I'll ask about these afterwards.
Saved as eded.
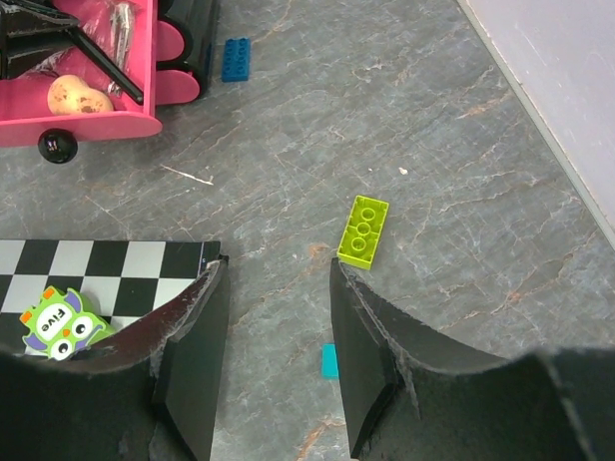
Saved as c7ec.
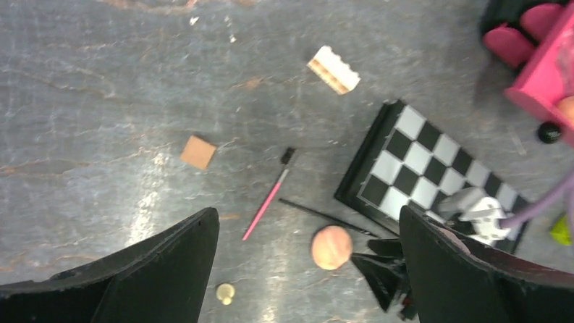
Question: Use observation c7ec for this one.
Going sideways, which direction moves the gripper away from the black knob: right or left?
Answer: Left.

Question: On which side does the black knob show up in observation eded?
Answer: Left.

